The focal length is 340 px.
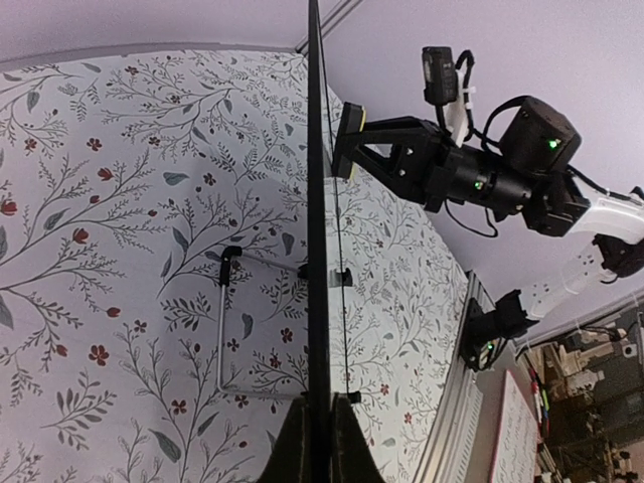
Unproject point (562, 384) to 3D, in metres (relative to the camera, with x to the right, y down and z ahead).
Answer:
(0.786, 0.476, 0.842)

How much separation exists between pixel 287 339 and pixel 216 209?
0.537 feet

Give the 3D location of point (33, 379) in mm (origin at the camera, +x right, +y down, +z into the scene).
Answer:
(-209, 105, 176)

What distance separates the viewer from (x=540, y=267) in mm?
751

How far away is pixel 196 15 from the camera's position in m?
0.44

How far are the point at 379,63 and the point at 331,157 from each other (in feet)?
1.79

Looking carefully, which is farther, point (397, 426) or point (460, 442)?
point (460, 442)

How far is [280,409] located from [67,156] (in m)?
0.33

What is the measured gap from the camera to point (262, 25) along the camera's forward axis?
1.930ft

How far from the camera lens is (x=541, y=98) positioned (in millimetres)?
594

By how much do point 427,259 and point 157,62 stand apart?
1.990 ft

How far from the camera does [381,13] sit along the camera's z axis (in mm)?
685

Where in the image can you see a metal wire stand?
(222,323)

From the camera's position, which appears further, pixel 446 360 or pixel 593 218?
pixel 446 360

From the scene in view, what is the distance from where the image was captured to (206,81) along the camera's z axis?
18.44 inches

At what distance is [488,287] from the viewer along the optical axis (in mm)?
849

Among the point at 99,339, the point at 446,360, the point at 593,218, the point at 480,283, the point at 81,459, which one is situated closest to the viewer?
the point at 81,459

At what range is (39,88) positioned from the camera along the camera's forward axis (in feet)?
0.87
